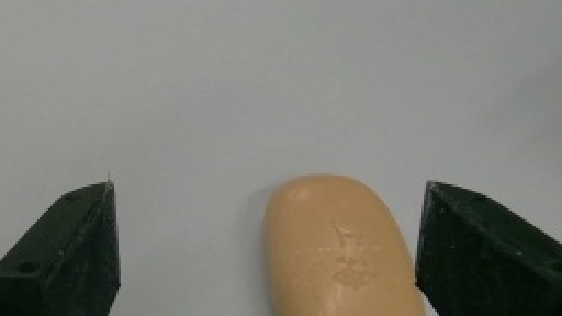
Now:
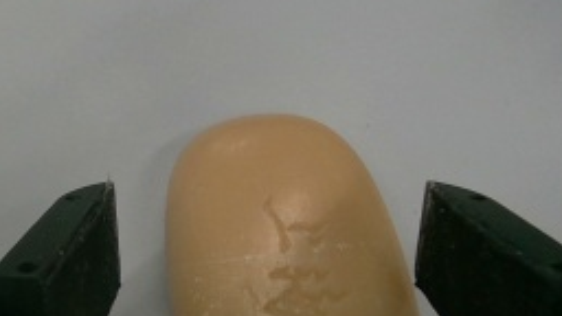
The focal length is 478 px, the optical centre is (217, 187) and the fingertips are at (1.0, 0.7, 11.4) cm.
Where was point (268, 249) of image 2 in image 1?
[333, 246]
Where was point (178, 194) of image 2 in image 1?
[275, 214]
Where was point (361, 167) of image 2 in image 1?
[384, 207]
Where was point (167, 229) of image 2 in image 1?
[266, 235]
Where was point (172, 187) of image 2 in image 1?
[269, 211]
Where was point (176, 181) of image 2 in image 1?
[272, 207]
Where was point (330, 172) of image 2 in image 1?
[367, 206]
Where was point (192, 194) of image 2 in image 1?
[285, 213]
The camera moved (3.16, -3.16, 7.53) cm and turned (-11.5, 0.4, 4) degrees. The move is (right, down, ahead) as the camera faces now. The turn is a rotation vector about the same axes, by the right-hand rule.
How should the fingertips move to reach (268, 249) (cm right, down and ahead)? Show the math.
Match in image 1: (333, 246)
Lens distortion: small
Without the rotation = (333, 246) rotated by (11.5, -0.4, -4) degrees = (330, 142)
Disparity in y = 142 − 249 = -107 px
Pixels from centre = 142 − 187 = -45 px
Depth = (focal length × move down − pixels from centre × move ahead) ÷ disparity = (478 × (-3.16) − (-45) × 7.53) ÷ (-107) = (-1510.48 − (-338.85)) ÷ (-107) = -1171.63 ÷ (-107) = 10.9 cm
Right of the camera = (x − centre x) × depth ÷ focal length = (268 − 217) × 10.9 ÷ 478 = 1.2 cm
Down from the camera = (y − centre y) × depth ÷ focal length = (249 − 187) × 10.9 ÷ 478 = 1.4 cm
From the fingertips = (right, down, depth) − fingertips = (1.2, 1.4, 10.9) − (1.0, 0.7, 11.4) = (0.2, 0.7, -0.5) cm
Between the fingers? yes
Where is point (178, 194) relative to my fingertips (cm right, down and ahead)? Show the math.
Match in image 1: (275, 214)
Lens distortion: small
Without the rotation = (275, 214) rotated by (11.5, -0.4, -4) degrees = (271, 114)
Disparity in x = 271 − 178 = 93 px
Pixels from centre = 271 − 217 = 54 px
Depth = (focal length × move right − pixels from centre × move ahead) ÷ disparity = (478 × 3.16 − 54 × 7.53) ÷ 93 = (1510.48 − 406.62) ÷ 93 = 1103.86 ÷ 93 = 11.9 cm
Right of the camera = (x − centre x) × depth ÷ focal length = (178 − 217) × 11.9 ÷ 478 = -1.0 cm
Down from the camera = (y − centre y) × depth ÷ focal length = (194 − 187) × 11.9 ÷ 478 = 0.2 cm
From the fingertips = (right, down, depth) − fingertips = (-1.0, 0.2, 11.9) − (1.0, 0.7, 11.4) = (-2.0, -0.5, 0.5) cm
Between the fingers? maybe
